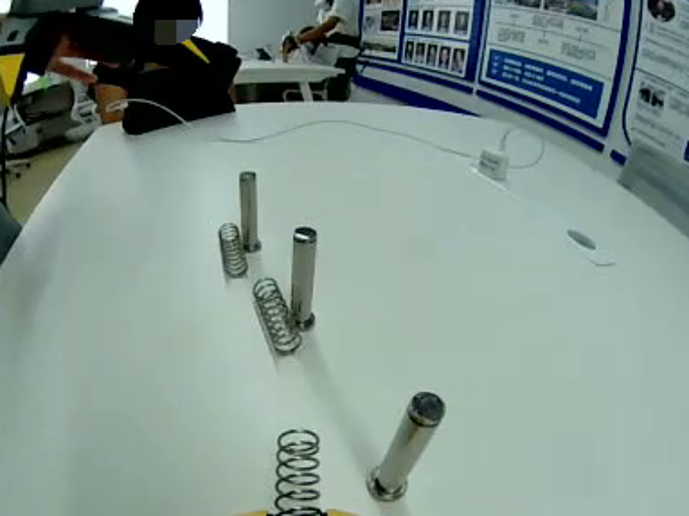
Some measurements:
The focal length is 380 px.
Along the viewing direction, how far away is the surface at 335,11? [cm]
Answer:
225.8 cm.
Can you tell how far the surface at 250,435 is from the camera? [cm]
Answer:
14.7 cm.
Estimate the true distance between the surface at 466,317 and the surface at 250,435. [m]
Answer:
0.154 m.
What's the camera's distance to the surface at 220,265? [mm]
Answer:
254 mm.
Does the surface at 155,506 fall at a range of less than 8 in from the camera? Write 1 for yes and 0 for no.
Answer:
1
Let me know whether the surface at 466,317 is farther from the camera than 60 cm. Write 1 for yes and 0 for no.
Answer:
0
